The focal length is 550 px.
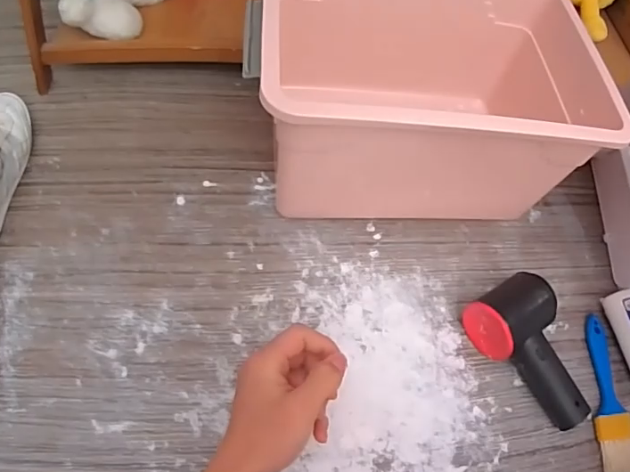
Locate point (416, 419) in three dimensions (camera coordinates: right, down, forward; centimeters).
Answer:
(8.4, 15.9, 44.9)

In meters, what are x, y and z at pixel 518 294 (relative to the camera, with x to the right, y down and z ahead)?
(0.178, 0.052, 0.459)

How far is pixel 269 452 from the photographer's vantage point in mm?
353

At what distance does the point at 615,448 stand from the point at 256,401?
0.347 metres

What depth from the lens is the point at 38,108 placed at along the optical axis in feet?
1.841

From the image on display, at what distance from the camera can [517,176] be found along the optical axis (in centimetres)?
48.0

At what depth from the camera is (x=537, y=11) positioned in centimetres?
52.3

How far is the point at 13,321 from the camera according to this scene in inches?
17.43

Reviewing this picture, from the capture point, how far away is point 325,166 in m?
0.452

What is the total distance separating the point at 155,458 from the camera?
40.4cm

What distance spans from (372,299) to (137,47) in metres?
0.366

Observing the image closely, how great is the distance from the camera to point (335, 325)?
485 millimetres

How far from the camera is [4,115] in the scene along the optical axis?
0.492 meters

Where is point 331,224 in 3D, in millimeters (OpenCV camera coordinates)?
(16, -11, 537)

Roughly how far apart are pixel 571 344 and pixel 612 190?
20.3 centimetres
